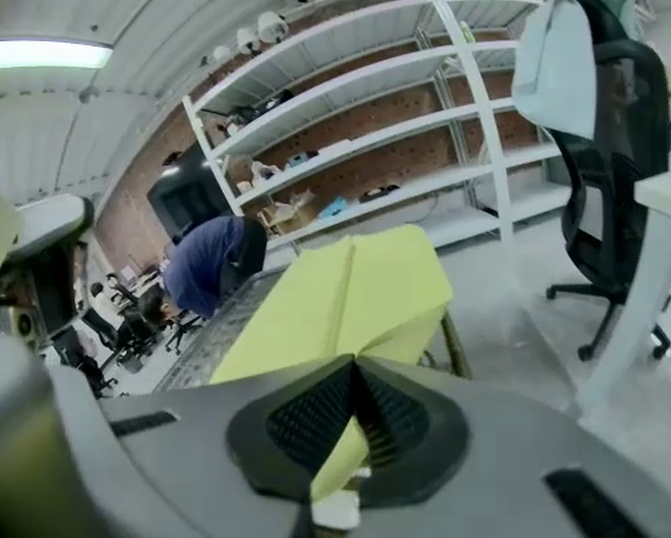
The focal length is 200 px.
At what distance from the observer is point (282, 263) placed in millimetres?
2328

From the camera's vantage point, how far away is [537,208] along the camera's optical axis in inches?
42.83

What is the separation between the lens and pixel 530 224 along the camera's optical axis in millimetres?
1234

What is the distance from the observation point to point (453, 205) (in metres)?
1.74

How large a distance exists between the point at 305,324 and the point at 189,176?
2098mm

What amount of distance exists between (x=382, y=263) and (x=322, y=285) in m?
0.14

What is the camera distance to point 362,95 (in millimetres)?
1330

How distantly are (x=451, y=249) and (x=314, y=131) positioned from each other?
5.438 feet

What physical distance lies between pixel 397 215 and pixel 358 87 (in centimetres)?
119.8

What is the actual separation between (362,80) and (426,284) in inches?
58.48

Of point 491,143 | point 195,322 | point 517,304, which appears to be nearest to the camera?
point 517,304

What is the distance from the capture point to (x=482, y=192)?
1588 mm

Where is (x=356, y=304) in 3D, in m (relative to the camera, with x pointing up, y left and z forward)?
(-0.061, -0.035, 0.342)

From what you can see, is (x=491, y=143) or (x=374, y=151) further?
(x=374, y=151)

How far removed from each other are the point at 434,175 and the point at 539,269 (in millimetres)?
1055

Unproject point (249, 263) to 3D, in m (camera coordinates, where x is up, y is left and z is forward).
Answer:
(0.032, 0.488, 1.106)

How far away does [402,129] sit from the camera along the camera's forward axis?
1.04 metres

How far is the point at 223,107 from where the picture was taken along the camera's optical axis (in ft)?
4.34

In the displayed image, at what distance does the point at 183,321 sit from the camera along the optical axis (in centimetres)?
245.1

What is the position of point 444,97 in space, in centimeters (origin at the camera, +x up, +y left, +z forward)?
(151.3, -92.2, 126.1)

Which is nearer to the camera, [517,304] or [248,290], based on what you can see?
[248,290]

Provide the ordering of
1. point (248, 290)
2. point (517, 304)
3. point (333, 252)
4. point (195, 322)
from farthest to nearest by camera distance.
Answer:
point (195, 322), point (517, 304), point (248, 290), point (333, 252)

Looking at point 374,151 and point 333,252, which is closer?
point 333,252
